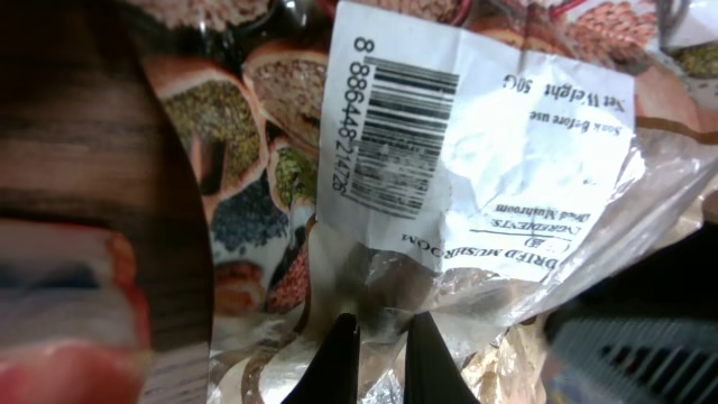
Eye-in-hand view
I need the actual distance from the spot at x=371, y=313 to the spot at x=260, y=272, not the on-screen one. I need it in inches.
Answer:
about 1.3 in
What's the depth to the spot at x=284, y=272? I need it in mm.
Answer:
about 83 mm
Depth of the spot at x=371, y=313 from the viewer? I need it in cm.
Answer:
about 9.5 cm
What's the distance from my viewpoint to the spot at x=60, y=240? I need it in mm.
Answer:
about 58 mm
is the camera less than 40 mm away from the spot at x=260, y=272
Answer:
no
